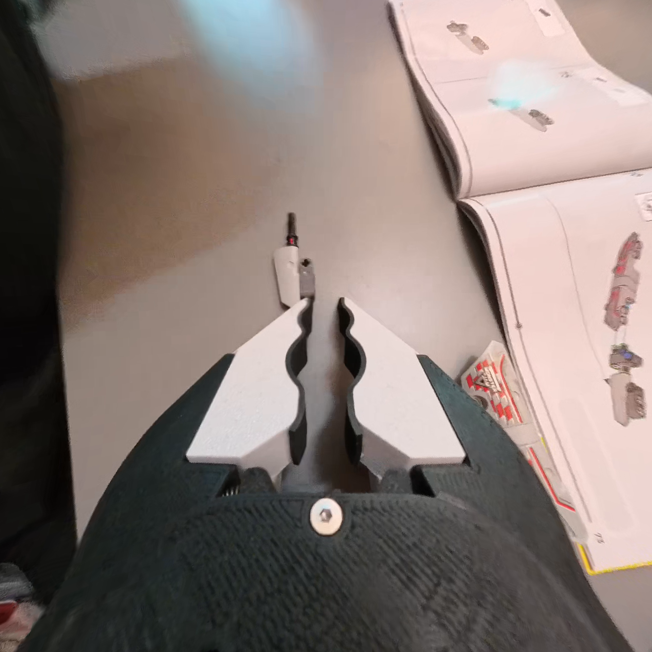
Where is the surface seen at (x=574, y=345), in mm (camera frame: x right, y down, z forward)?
(128, 10, 141)

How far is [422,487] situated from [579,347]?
0.138m

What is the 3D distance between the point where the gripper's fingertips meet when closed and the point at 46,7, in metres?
0.369

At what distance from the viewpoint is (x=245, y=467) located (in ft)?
0.205

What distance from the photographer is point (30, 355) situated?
0.149 meters

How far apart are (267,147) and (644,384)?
25.5 centimetres

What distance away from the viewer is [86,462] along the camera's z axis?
0.451 feet

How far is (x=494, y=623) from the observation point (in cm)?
3.9

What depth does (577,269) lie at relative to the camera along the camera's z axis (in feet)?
0.477

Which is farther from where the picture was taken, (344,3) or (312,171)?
(344,3)

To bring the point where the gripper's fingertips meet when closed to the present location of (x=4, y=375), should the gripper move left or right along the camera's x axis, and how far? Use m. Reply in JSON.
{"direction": "left", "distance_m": 0.164}

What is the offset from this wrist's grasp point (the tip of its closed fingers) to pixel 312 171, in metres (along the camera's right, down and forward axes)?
(-0.009, -0.088, 0.029)

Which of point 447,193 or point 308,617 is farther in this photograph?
point 447,193

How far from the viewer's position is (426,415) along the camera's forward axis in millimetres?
73

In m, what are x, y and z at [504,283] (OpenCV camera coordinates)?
(0.095, -0.023, 0.146)

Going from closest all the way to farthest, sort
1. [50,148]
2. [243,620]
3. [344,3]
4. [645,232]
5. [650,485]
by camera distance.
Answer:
1. [243,620]
2. [650,485]
3. [645,232]
4. [50,148]
5. [344,3]

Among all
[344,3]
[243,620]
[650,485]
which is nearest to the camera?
[243,620]

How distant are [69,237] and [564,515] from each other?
29.8 cm

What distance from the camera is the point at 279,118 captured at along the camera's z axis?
0.195 m

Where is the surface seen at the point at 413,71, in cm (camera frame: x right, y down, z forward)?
(6.3, -18.4, 19.7)

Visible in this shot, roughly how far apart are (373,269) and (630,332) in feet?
0.448

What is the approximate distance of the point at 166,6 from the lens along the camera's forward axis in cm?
23.3

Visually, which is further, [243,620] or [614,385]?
[614,385]

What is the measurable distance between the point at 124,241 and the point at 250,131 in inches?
4.46

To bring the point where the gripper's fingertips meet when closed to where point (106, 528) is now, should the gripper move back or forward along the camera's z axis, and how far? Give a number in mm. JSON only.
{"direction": "back", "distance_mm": 101}

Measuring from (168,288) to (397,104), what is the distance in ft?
0.658

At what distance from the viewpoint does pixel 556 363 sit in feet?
0.459
